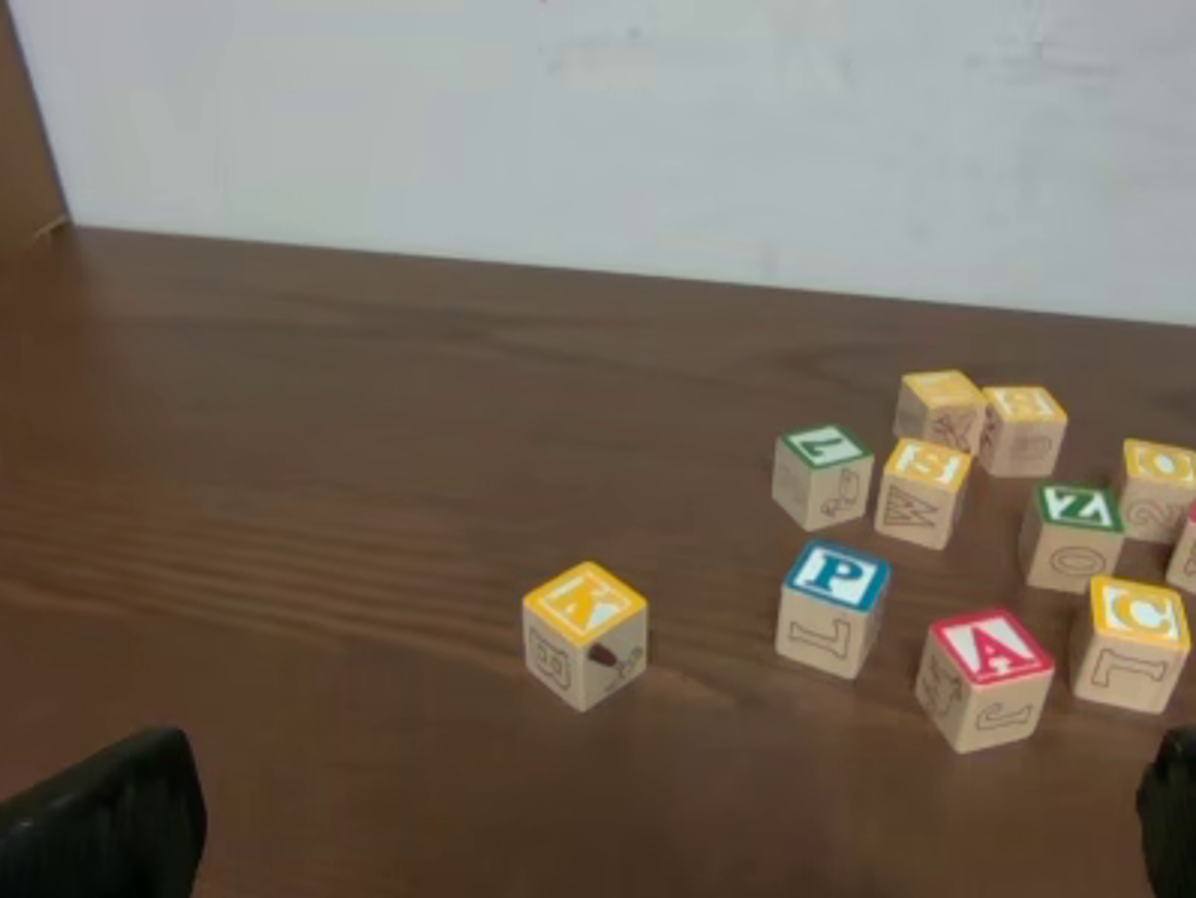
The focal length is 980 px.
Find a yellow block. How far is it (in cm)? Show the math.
Position in the image: (1134, 608)
Edges: (1091, 604), (1188, 621)
Span in pixels = sqrt((1188 - 1091)**2 + (621 - 604)**2) = 98 px
Actual span ~ 3.1 cm
Distance = focal length * actual span / span in pixels = 980 * 3.1 / 98 = 31.0 cm
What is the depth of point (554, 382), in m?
0.505
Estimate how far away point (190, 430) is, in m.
0.455
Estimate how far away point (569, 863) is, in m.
0.269
